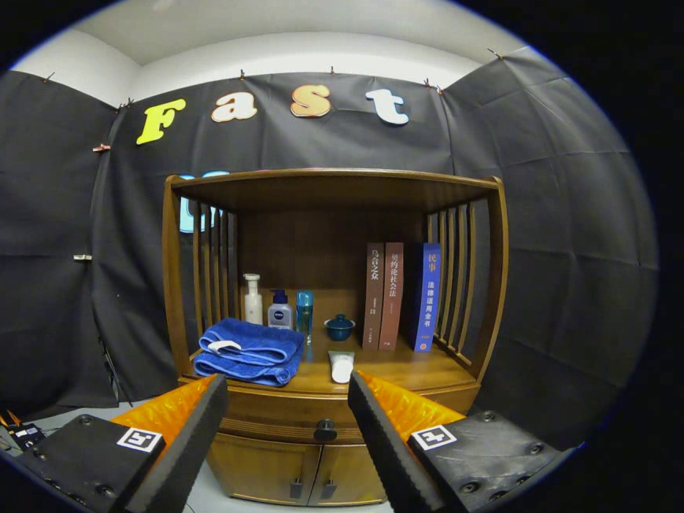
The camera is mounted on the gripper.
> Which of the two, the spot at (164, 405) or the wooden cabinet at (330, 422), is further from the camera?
the wooden cabinet at (330, 422)
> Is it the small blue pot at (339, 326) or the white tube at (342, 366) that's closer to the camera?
the white tube
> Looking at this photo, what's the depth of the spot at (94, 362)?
72.6 centimeters
